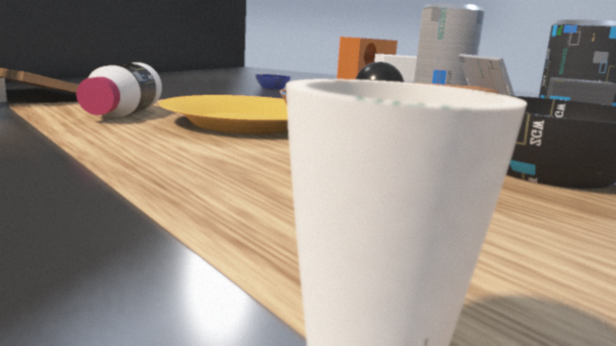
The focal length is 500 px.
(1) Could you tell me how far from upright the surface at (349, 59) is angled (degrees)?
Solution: 0 deg.
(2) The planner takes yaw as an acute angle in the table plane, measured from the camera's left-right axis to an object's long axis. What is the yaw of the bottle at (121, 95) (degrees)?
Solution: 87 deg.
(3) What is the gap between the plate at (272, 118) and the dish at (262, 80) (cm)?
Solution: 24.0 cm.
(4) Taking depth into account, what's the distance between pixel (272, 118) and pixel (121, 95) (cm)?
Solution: 13.1 cm.
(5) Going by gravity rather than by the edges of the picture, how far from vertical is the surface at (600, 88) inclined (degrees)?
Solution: 1 deg.
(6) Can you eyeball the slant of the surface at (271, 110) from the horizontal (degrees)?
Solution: 25 deg.
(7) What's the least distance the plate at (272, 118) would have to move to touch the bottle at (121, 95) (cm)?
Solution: 1.7 cm.
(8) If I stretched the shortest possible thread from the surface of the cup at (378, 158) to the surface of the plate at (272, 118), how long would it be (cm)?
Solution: 25.3 cm.
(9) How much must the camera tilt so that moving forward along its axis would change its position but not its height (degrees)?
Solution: 15 deg.
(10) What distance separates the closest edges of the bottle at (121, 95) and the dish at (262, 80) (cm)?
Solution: 27.6 cm.
